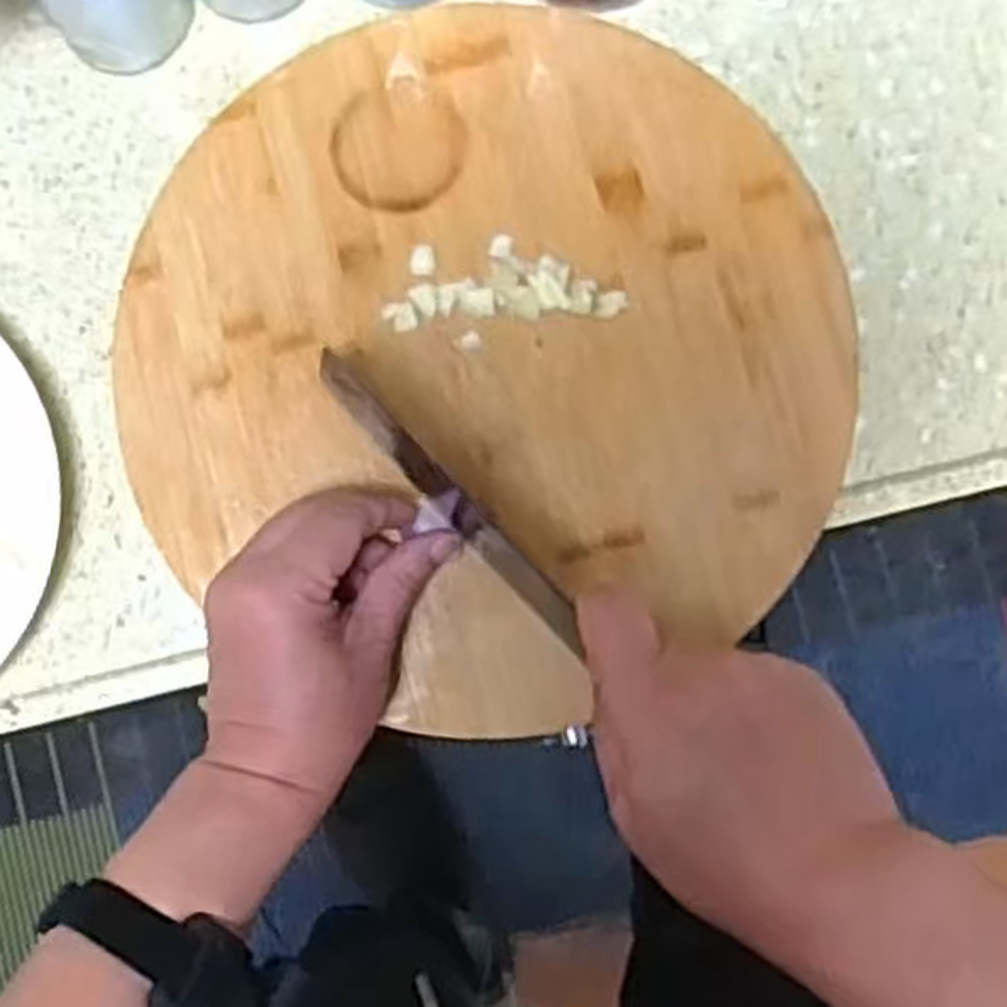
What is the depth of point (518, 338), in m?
0.54
